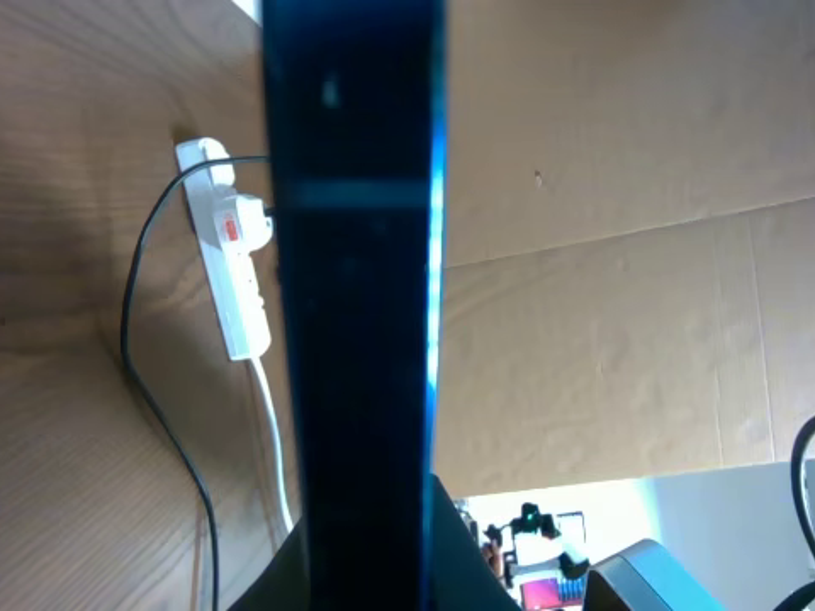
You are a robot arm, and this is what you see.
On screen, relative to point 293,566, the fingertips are higher.
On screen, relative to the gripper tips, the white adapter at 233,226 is higher.
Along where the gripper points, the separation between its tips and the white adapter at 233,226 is 397 mm.
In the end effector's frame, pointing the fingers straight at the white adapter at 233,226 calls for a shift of 139 mm left and 79 mm down.
